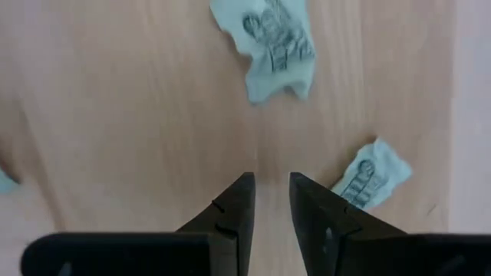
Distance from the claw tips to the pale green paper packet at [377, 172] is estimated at 55 mm.
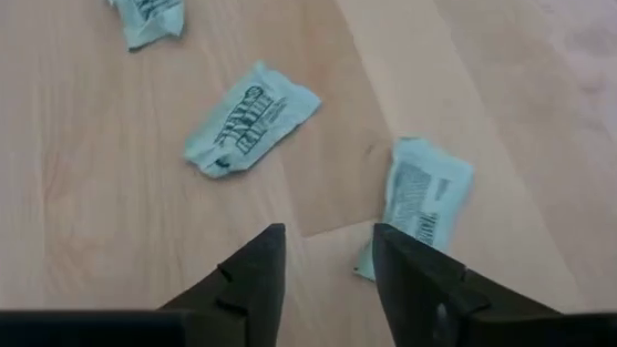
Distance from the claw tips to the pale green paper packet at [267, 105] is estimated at 73 mm.
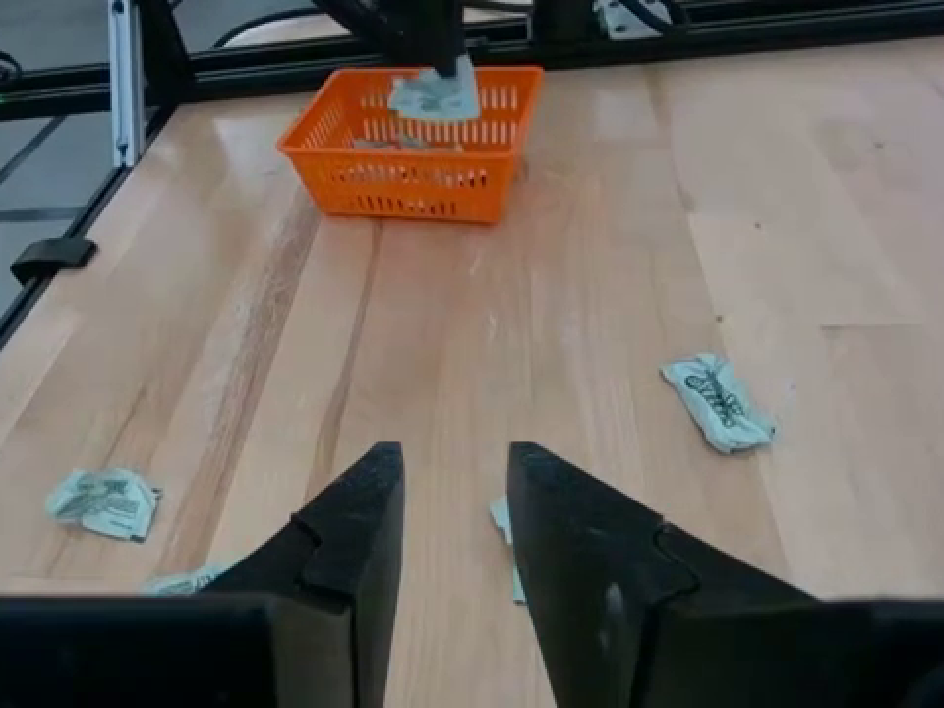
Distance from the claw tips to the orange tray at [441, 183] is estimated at 306 mm.
